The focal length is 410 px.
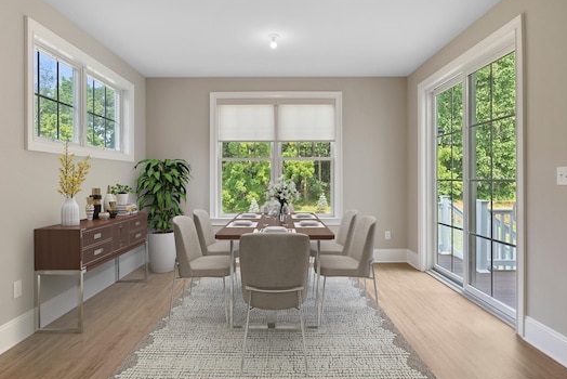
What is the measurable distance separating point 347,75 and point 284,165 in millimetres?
1587

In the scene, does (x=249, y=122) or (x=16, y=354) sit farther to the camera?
(x=249, y=122)

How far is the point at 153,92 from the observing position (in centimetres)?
599

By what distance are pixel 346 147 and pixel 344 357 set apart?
366 centimetres

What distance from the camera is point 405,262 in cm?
601

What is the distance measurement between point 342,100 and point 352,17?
7.27 feet

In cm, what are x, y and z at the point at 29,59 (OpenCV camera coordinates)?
(-203, -104, 324)

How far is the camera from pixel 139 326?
345 cm

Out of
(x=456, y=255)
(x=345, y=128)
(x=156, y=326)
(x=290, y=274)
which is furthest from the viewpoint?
(x=345, y=128)

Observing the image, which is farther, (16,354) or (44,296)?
(44,296)

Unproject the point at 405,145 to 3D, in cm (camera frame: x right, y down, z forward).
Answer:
(178, -64, 604)

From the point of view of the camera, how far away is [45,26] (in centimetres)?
349

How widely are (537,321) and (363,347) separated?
51.2 inches

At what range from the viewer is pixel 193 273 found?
3.44 metres

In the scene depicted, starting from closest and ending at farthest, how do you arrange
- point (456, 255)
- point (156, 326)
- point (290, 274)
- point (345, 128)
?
point (290, 274) → point (156, 326) → point (456, 255) → point (345, 128)

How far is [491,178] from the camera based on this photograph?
154 inches

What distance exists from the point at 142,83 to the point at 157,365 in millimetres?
4303

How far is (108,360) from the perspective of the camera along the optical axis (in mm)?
2807

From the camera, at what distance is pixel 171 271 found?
18.0 feet

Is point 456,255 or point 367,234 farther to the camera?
point 456,255

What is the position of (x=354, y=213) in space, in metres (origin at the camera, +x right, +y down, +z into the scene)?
(0.75, 0.26, 4.36)

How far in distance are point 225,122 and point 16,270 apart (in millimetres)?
3540

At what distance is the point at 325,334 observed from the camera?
3264 millimetres
